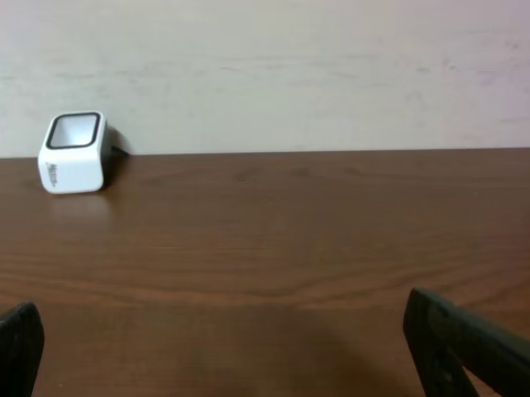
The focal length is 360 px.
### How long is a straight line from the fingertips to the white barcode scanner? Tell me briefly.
44.1 cm.

